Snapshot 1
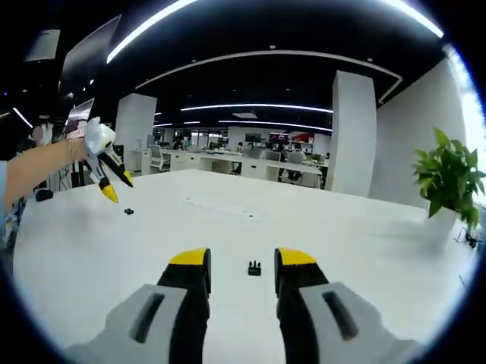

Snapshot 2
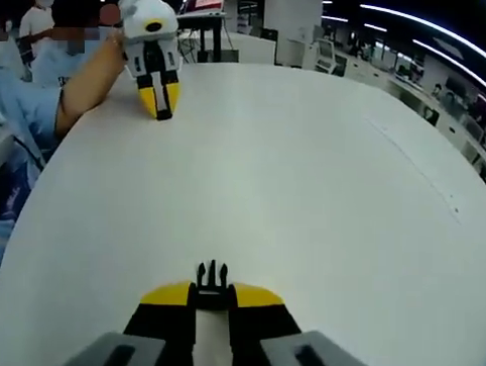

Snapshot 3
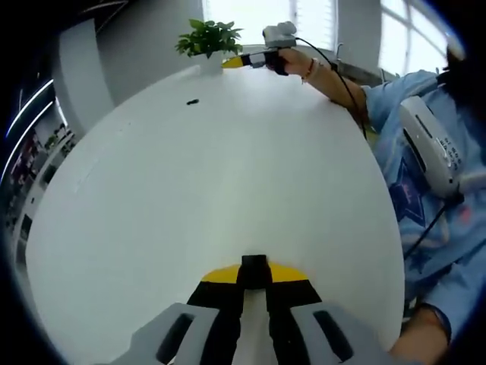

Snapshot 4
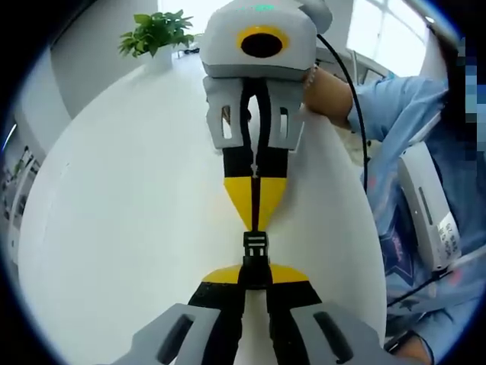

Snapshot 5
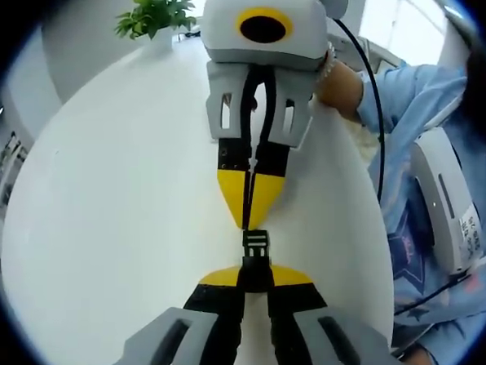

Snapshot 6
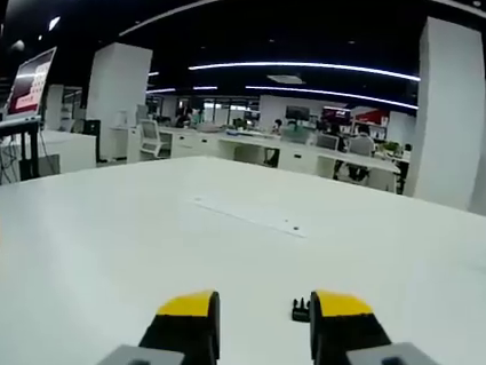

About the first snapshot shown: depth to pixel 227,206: 0.51 m.
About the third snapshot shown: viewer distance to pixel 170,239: 0.14 m.
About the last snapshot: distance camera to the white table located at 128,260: 0.27 m.
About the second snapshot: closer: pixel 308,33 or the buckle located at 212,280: The buckle located at 212,280.
